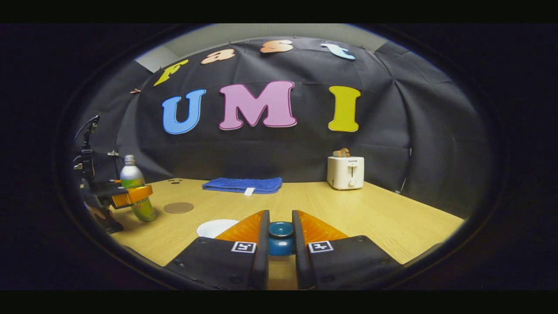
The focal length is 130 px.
<question>Figure out whether the round brown coaster at (x=178, y=207) or the teacup lid at (x=280, y=238) is nearer the camera.
1: the teacup lid
2: the round brown coaster</question>
<answer>1</answer>
<question>distance camera the white toaster at (x=345, y=172)
1: 0.216 m
2: 0.950 m
3: 0.454 m</question>
<answer>3</answer>
<question>Would you say point (x=372, y=109) lies more than 1.1 m from where the camera is?
1: No
2: Yes</question>
<answer>1</answer>
<question>Next: point (x=247, y=204) or point (x=302, y=143), which is closer to the camera?
1: point (x=302, y=143)
2: point (x=247, y=204)</question>
<answer>2</answer>
